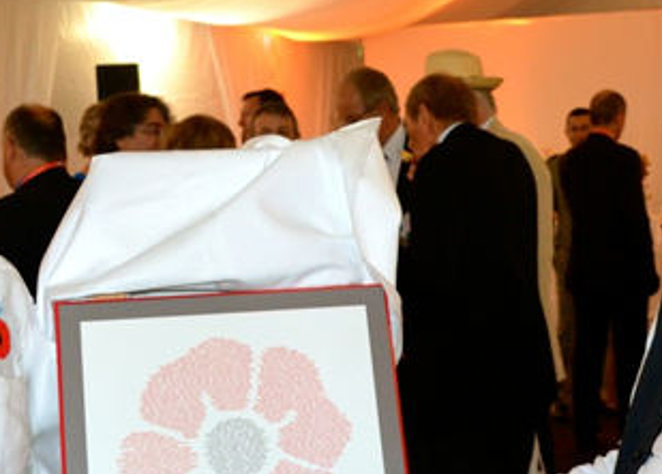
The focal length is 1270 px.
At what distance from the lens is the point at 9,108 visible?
926 centimetres

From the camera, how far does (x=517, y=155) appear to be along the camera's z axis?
4.25m

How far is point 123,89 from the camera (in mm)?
7825

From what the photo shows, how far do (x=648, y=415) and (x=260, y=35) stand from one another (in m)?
11.1

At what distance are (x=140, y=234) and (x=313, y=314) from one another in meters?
0.33

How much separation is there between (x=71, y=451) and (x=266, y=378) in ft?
1.00

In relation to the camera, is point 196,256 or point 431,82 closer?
point 196,256

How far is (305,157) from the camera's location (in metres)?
2.10

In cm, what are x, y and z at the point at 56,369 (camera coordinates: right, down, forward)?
(-43, 21, 201)

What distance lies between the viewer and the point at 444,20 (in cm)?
1380

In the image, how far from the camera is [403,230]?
14.0 ft

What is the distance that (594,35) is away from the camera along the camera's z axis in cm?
1302

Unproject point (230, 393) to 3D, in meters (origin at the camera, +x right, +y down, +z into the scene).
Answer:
(-0.15, 0.24, 1.92)

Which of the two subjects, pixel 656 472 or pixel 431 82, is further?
pixel 431 82

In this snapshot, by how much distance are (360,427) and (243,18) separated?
9931 millimetres

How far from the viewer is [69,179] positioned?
13.0 ft

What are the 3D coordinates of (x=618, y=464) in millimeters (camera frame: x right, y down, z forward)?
(443, 350, 1927)

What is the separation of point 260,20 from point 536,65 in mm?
3232

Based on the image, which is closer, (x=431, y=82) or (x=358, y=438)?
(x=358, y=438)

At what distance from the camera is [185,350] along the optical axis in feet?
6.34

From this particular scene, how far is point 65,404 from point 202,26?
10.2 m
